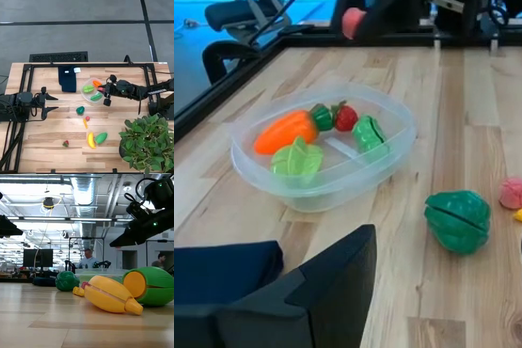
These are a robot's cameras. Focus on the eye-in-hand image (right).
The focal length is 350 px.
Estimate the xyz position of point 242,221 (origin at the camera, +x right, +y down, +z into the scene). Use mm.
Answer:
(-95, 44, 340)

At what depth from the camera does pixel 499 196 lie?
0.990 feet

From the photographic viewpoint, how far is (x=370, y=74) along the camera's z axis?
0.582 m

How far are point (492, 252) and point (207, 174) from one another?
31.0 cm

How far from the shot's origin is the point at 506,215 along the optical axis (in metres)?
0.289

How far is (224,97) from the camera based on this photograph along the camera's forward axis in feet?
1.862

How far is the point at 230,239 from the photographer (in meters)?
0.325

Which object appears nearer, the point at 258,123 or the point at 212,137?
the point at 258,123

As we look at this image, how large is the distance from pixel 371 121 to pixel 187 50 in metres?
3.666

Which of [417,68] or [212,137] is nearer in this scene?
[212,137]

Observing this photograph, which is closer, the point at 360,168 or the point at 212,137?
the point at 360,168

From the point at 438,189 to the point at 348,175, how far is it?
0.092 m

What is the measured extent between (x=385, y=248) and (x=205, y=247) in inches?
5.68

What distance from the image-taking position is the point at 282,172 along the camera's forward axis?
1.039ft

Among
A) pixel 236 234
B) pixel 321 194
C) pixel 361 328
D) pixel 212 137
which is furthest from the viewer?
pixel 212 137

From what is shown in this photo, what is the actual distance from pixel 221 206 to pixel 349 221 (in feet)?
0.428

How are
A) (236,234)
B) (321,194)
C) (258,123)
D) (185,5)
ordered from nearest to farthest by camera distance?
1. (321,194)
2. (236,234)
3. (258,123)
4. (185,5)

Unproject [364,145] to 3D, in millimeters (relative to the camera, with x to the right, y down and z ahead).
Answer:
(19, -29, 366)

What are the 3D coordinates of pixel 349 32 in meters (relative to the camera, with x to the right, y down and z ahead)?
(0.003, -0.126, 0.314)

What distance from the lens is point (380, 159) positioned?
30.7cm

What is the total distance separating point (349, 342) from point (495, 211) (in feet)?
0.826

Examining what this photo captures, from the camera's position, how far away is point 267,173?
0.316m

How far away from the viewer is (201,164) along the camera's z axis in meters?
0.431
